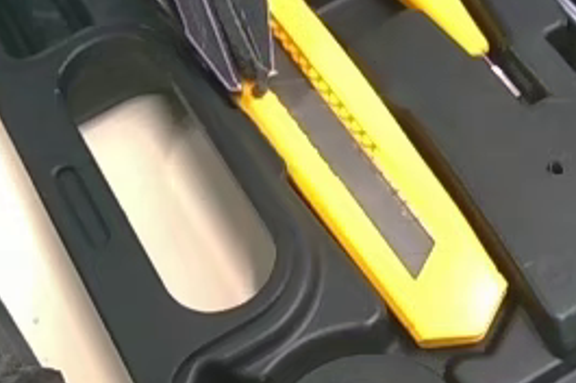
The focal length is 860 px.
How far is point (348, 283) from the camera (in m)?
0.188
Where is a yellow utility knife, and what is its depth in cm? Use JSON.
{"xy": [357, 168], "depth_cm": 19.6}
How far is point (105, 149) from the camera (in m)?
0.233
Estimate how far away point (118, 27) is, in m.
0.211
